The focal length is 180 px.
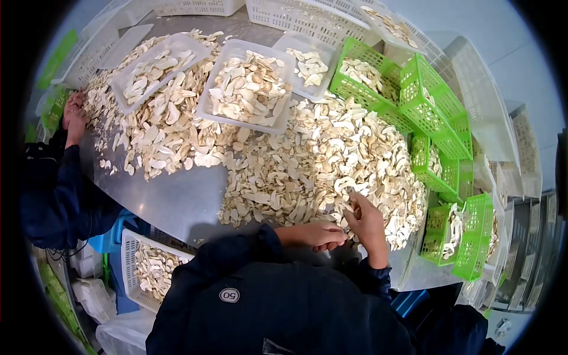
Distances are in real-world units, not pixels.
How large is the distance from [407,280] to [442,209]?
0.279 meters

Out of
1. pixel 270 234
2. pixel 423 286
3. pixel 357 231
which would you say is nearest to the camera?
pixel 270 234

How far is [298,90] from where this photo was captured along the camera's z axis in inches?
19.20

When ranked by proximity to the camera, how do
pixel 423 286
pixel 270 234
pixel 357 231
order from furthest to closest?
pixel 423 286 → pixel 357 231 → pixel 270 234

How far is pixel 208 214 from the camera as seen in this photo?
38.2cm

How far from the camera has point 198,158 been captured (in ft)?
1.273

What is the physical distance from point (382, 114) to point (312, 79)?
0.247m

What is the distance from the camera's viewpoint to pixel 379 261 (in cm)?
33.2

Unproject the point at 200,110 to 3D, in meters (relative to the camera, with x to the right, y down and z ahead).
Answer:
(-0.200, -0.139, 0.332)

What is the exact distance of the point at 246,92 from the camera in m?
0.347

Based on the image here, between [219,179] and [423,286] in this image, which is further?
[423,286]

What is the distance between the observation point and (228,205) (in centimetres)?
39.0

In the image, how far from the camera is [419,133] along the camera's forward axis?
506 mm

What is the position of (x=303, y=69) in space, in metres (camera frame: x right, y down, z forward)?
(0.030, -0.319, 0.478)

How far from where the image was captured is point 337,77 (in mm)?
430

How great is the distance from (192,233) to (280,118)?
0.346 m

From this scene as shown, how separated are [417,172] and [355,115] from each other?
27.5 centimetres

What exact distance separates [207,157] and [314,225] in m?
0.285

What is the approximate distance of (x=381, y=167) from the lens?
453mm

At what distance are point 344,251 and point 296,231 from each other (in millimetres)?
213

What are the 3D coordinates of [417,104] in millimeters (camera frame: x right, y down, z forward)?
(309, -178, 352)

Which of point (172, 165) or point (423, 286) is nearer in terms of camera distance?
point (172, 165)
